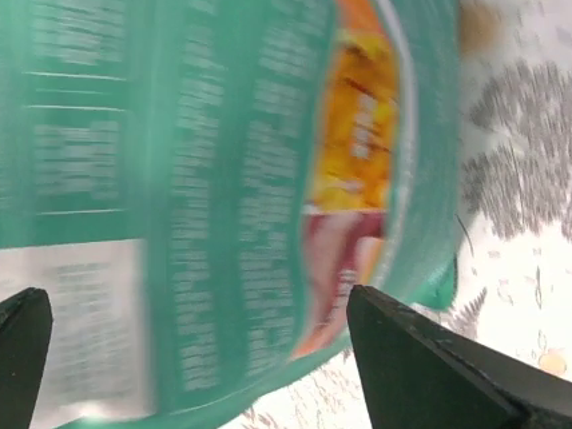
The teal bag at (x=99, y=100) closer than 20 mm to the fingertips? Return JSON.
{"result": false}

